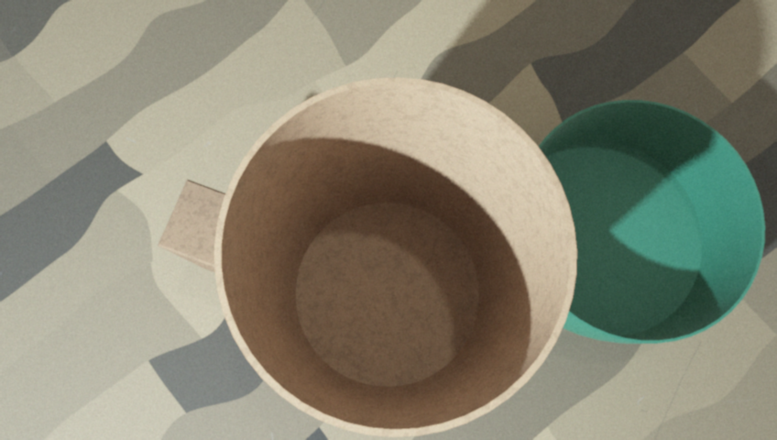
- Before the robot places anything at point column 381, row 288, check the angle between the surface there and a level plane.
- Approx. 0 deg.
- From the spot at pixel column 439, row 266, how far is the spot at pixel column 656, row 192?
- Approx. 12 cm.
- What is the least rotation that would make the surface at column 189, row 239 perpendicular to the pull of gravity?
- Approx. 0 deg.
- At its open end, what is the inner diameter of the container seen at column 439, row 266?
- Approx. 10 cm.
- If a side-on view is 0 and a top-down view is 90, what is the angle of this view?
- Approx. 79 deg.
